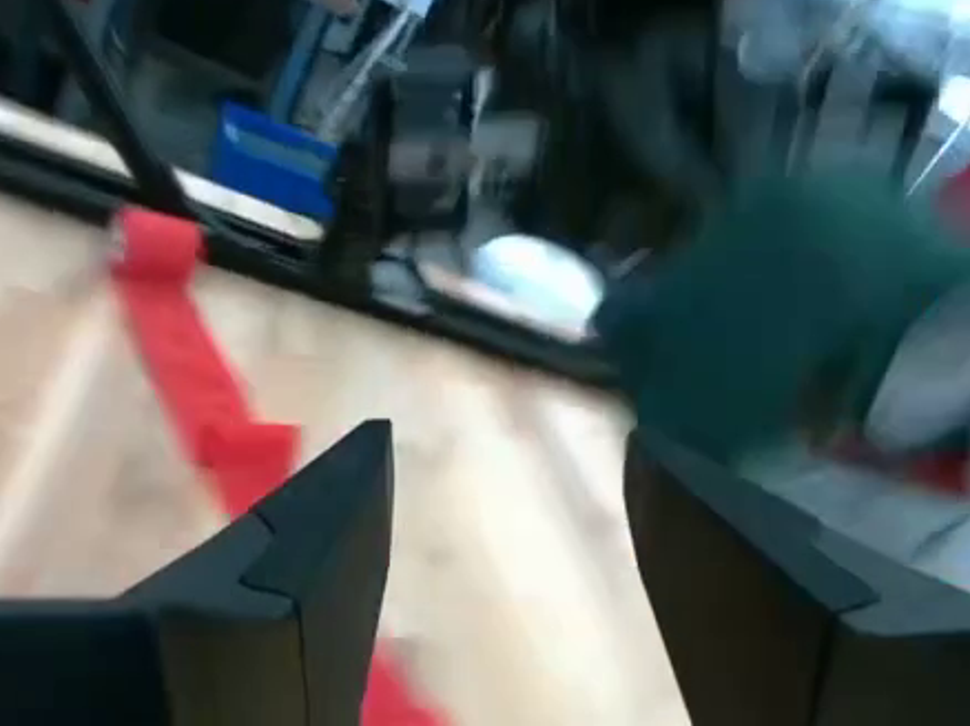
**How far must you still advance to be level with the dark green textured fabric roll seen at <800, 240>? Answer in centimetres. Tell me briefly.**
About 6.0 cm.

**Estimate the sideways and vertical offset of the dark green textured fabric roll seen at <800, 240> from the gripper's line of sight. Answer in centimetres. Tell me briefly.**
6.8 cm right and 1.9 cm up, roughly.

